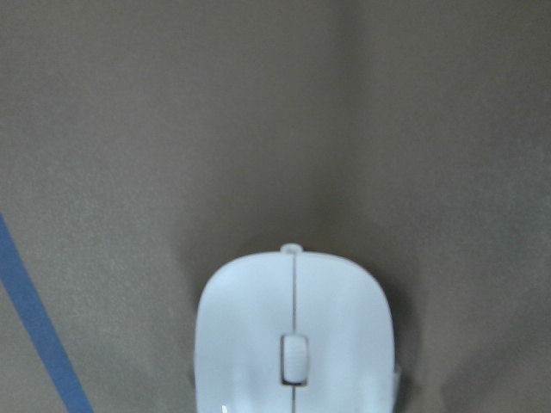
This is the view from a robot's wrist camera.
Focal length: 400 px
- Depth reading at the spot at (x=455, y=311) in metres? Roughly is fine.
- 0.13 metres
- How far into the scene is the spot at (x=281, y=145), counting from the camera in metres? Roughly is fine.
- 0.11 metres
- Checking: how far is the spot at (x=516, y=280) from my camera right now in metres? Roughly is fine.
- 0.13 metres
- Compared with the spot at (x=112, y=382), is the spot at (x=133, y=80) closer to the camera?
- Yes
